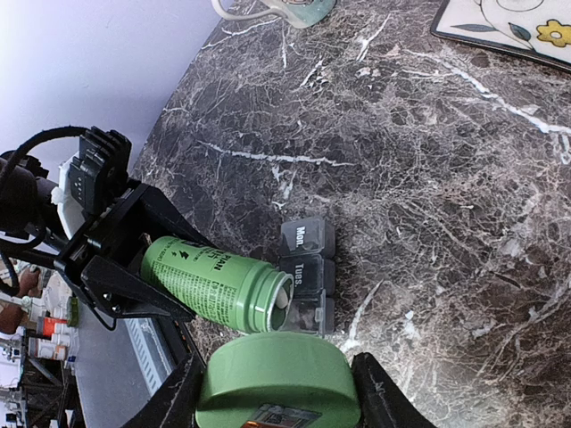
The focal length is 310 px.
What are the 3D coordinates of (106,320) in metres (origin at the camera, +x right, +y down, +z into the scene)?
(-0.329, 0.204, 0.503)

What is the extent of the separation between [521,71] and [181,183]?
42.9 centimetres

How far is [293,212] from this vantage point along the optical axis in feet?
0.881

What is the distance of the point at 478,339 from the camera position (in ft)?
0.457

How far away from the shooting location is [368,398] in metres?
0.071

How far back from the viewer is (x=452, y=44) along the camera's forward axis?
20.0 cm

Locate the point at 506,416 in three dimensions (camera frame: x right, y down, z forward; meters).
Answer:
(0.128, 0.112, 0.110)

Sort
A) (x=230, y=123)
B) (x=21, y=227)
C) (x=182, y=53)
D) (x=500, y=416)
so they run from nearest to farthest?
(x=500, y=416)
(x=21, y=227)
(x=230, y=123)
(x=182, y=53)

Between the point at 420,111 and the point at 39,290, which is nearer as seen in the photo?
the point at 420,111

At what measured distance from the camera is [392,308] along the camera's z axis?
0.183 metres

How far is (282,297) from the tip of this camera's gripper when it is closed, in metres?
0.097

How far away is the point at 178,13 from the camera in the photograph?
0.567 meters

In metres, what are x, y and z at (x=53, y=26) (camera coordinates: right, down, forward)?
(-0.472, -0.397, 0.437)

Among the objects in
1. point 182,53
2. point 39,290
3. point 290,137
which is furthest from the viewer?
point 39,290

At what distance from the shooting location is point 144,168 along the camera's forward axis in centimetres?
58.5

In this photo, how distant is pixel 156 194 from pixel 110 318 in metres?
0.403

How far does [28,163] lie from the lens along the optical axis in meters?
0.232

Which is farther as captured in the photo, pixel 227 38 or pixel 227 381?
pixel 227 38

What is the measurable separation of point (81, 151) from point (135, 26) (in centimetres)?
57.9

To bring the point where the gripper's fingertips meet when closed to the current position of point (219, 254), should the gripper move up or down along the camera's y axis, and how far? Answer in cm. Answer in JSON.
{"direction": "up", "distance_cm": 2.6}

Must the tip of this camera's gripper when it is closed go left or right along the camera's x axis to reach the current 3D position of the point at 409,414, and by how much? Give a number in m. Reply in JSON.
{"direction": "right", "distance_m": 0.031}

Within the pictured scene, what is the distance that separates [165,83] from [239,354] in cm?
69.4

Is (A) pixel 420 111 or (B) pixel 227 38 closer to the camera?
(A) pixel 420 111

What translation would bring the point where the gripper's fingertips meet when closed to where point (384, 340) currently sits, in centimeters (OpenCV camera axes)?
(6.9, 3.0, 8.6)

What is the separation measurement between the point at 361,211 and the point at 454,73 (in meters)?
0.135

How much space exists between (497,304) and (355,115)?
18.7 cm

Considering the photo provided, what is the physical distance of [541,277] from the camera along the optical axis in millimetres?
124
